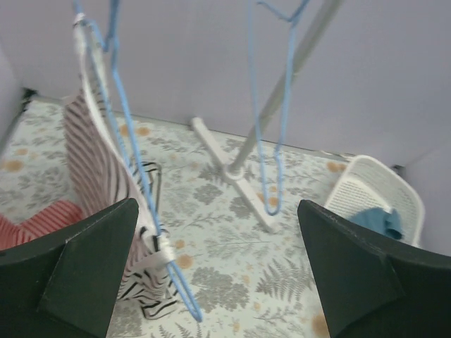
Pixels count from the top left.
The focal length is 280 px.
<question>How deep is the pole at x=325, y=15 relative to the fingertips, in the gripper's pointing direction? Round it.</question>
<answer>29 centimeters.</answer>
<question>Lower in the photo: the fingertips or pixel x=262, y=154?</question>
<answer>The fingertips are lower in the photo.</answer>
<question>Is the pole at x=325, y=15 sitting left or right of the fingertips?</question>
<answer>My answer: right.</answer>
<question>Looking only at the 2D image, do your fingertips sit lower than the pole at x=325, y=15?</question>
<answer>Yes.</answer>
